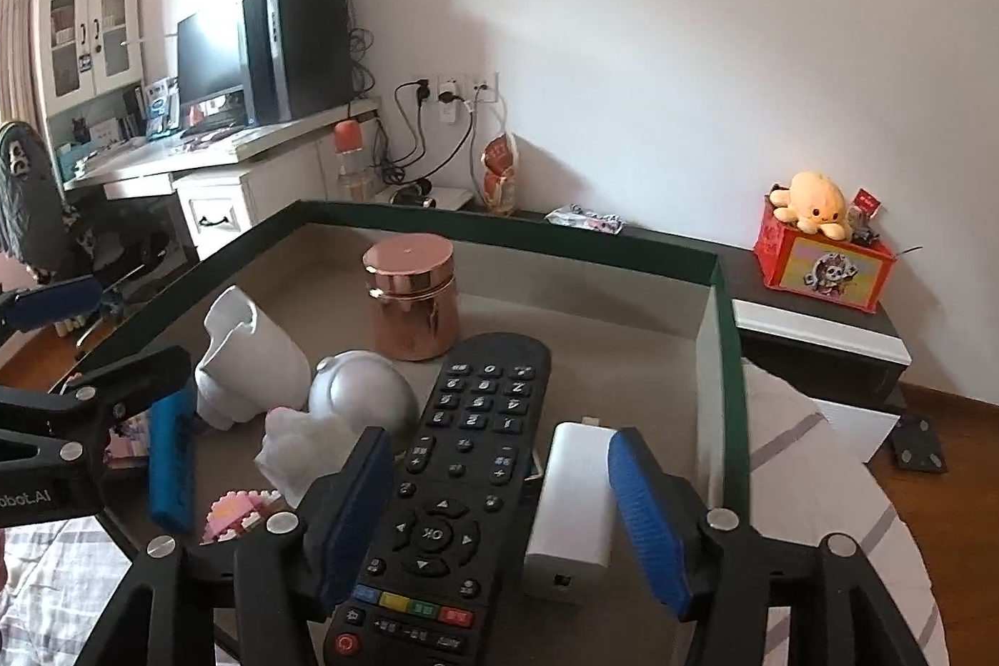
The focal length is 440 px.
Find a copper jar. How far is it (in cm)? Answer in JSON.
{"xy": [409, 270], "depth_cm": 20.1}
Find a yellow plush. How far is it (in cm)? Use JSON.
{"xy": [814, 202], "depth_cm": 73.5}
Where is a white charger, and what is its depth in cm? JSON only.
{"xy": [572, 534], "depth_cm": 11.0}
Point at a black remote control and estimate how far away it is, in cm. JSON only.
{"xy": [405, 644], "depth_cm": 9.1}
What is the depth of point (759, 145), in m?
0.877
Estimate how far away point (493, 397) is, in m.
0.162
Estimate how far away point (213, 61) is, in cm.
107.0
